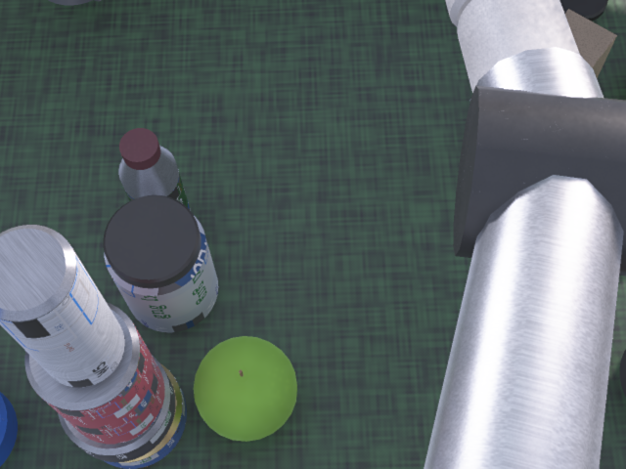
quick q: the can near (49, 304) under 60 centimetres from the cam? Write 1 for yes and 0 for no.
1

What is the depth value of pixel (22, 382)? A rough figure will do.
76 centimetres

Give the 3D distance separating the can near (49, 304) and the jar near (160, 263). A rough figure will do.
23 centimetres

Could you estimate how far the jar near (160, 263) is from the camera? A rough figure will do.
68 centimetres

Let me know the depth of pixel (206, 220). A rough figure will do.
82 centimetres

